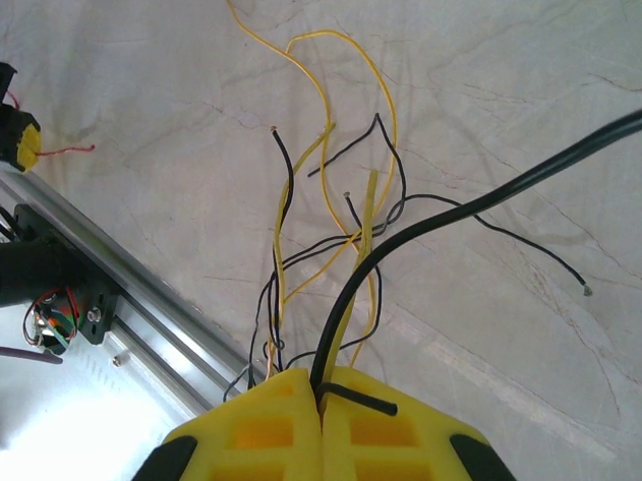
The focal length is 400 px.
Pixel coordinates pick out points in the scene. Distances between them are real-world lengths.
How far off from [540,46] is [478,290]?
0.12 metres

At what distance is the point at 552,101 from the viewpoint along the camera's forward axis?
18.6 centimetres

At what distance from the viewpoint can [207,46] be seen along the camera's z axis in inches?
11.58

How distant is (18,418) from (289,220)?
49.3cm

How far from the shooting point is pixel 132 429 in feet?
1.23

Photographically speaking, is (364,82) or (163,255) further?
(163,255)

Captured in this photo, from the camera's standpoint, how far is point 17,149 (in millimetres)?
358

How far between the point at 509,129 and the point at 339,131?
0.310 feet

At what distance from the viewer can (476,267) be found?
208 mm

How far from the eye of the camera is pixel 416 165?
0.723ft

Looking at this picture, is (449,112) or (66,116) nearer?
(449,112)

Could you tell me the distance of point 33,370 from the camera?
471mm

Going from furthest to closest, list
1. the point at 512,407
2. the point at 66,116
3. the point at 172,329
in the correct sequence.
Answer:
the point at 66,116
the point at 172,329
the point at 512,407

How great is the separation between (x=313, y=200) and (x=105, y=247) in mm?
240

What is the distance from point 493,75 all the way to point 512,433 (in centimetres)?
18.1

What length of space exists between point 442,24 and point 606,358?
18.1 cm

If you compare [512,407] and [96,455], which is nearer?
[512,407]

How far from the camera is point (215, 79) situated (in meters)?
0.29

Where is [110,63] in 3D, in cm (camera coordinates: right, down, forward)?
(-19.1, -16.0, 35.6)

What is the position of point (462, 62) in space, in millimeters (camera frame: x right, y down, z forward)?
(72, -91, 205)

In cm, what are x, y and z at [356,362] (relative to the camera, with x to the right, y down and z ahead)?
(2.2, 7.5, 24.6)

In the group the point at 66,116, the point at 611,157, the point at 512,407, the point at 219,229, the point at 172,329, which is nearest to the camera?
the point at 611,157

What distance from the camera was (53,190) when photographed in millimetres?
421
